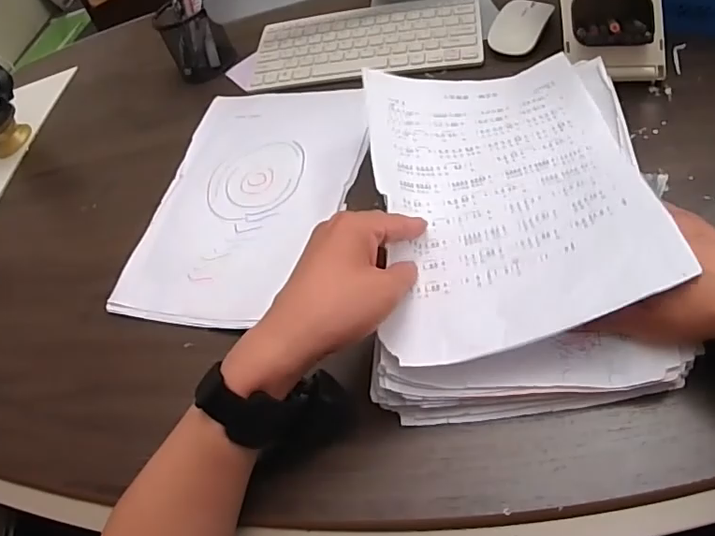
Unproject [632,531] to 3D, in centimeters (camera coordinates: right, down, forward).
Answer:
(17.6, 17.8, 31.6)

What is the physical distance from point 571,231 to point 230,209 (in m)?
0.316

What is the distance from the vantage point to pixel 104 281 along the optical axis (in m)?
0.522

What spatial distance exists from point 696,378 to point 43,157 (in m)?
0.794

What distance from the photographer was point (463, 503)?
1.115 feet

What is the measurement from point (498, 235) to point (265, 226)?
0.716ft

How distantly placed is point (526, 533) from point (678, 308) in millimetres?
168

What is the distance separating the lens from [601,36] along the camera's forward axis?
1.570ft

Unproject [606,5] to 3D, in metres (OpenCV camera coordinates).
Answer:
(0.269, -0.278, 0.530)

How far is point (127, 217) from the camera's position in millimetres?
572

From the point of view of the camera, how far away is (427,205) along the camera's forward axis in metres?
0.433

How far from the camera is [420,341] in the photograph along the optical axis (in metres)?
0.355

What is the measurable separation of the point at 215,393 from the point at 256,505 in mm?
104

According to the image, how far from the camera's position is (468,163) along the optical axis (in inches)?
17.94

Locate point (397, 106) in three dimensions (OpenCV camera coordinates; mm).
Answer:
(35, -141, 491)

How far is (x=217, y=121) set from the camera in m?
0.626

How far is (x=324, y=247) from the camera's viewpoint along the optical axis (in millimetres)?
336
